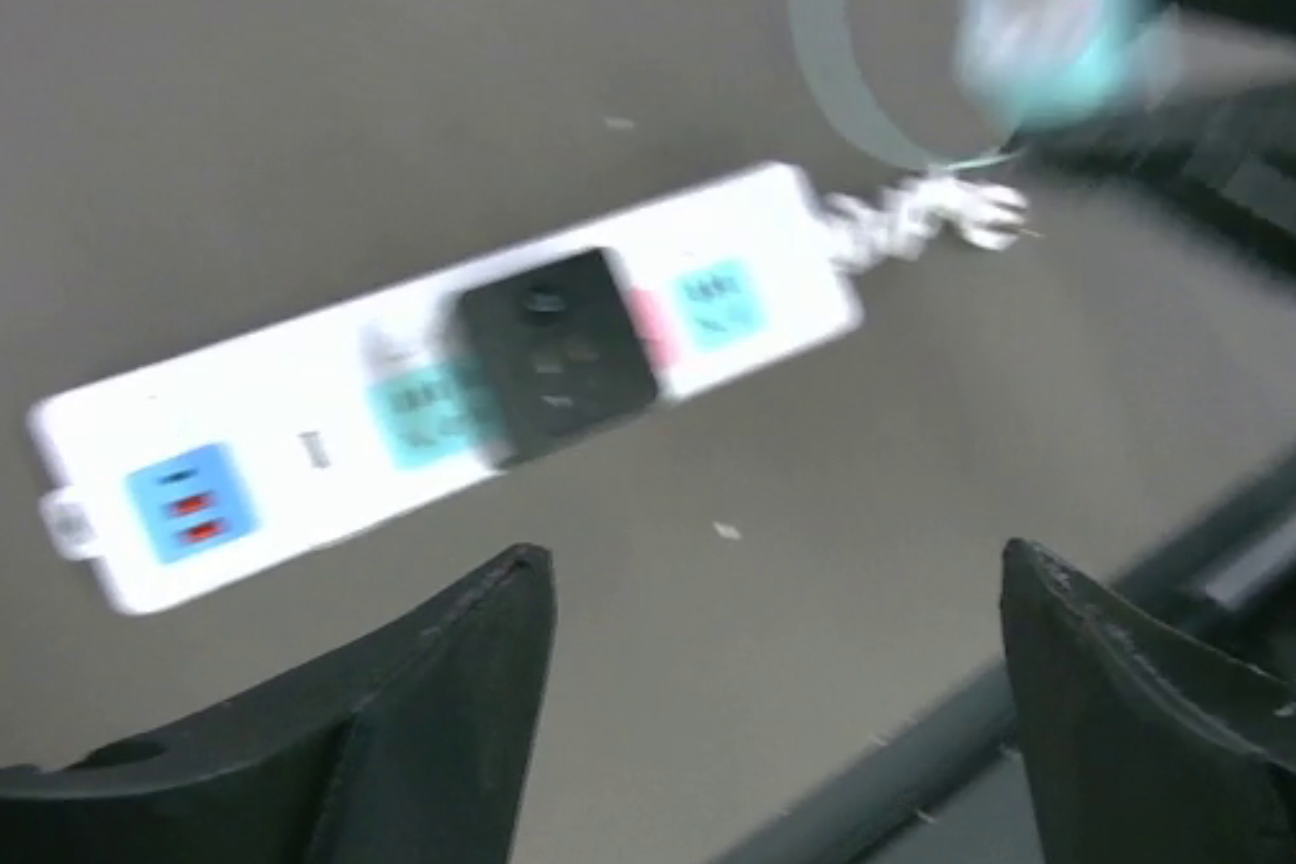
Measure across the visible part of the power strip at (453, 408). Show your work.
Actual size ≈ 8.0 cm
Opposite edges: (410, 280), (478, 483)
Size in pixels = √((478 - 410)² + (483 - 280)²) = 214 px
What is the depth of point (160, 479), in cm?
33.6
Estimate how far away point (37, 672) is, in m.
0.341
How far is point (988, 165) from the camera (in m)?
0.517
